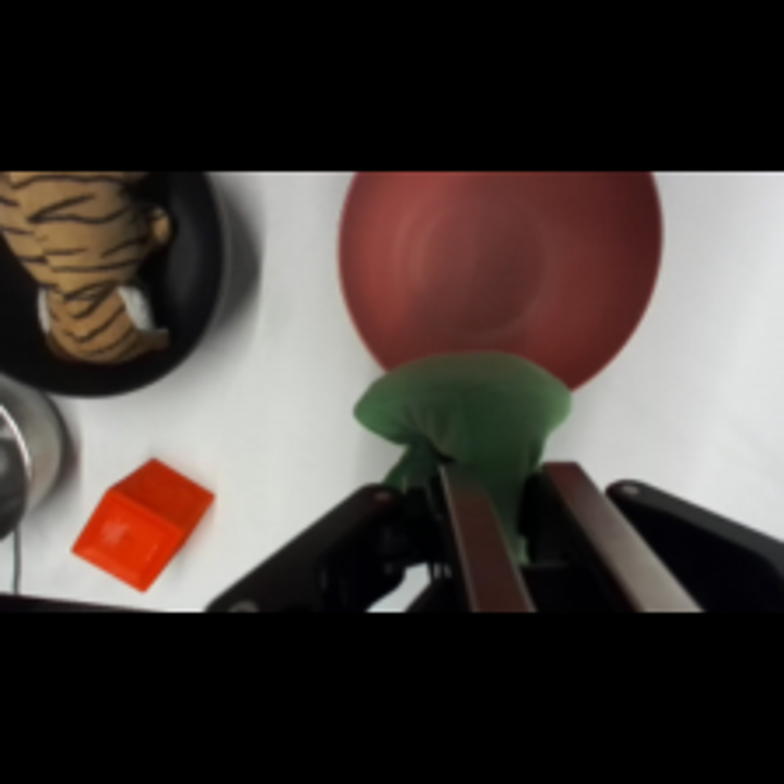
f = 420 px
[request] If a marble started at the black bowl at [187, 285] and rolled straight toward the left edge of the photo, would it cross the photo's centre line?
Options: yes | no
[reply] no
[request] For the black bowl at [187, 285] to come early in a sideways sweep across the picture, which side should the sweep start on, left or right?
Options: right | left
[reply] left
